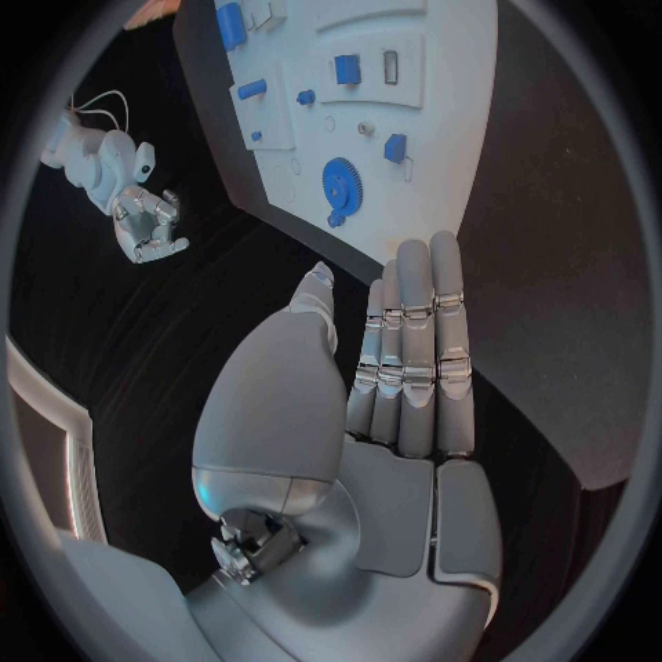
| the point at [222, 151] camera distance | 382 millimeters |
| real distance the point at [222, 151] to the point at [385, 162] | 522 millimeters |
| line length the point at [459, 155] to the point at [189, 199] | 1237 millimeters |
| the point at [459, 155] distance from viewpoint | 103 millimeters |
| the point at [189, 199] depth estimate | 762 millimeters |
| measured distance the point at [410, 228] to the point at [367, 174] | 68 millimeters |
